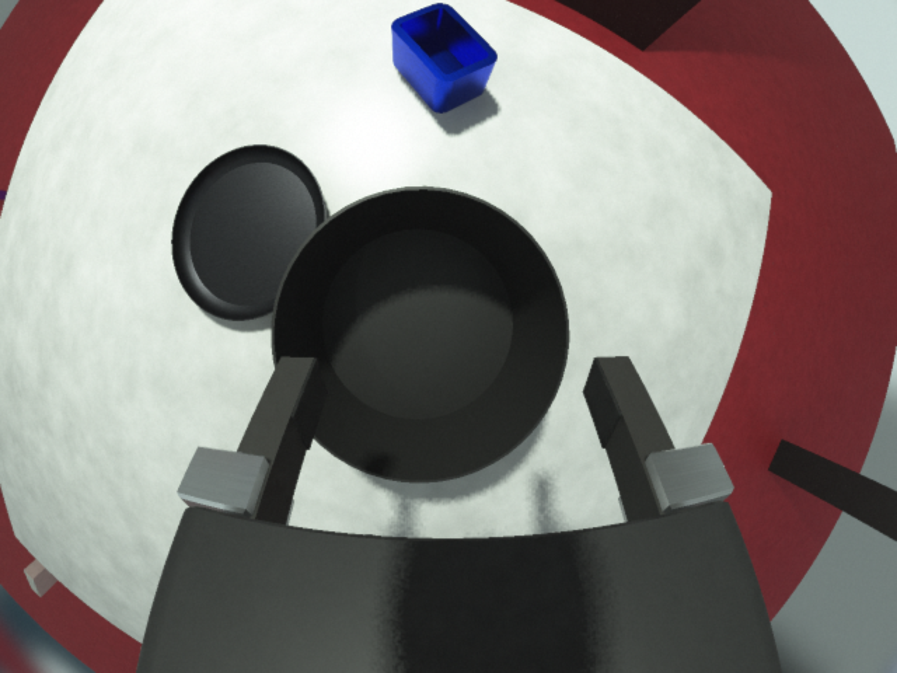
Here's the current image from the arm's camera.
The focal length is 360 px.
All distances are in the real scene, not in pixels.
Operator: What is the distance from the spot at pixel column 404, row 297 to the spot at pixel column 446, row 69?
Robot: 0.226m
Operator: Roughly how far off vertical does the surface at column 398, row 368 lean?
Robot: 90 degrees
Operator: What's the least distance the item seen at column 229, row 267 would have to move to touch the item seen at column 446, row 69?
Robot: 0.123m
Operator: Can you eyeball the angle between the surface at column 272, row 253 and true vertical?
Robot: 90 degrees
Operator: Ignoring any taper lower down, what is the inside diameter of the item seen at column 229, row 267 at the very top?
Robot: 0.157m
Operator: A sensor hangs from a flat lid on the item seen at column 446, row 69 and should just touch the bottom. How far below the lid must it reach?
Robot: 0.049m
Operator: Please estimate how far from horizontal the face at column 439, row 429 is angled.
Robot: 84 degrees
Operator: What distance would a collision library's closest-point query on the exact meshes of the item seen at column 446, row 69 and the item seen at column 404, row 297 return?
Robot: 0.109m
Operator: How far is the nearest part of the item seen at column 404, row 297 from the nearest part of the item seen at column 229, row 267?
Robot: 0.012m
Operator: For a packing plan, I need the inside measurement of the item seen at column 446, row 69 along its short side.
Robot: 0.046m
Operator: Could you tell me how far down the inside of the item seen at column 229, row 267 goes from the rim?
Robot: 0.016m
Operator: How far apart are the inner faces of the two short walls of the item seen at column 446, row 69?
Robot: 0.072m
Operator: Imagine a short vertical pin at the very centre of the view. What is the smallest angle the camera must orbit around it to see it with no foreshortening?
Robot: 80 degrees
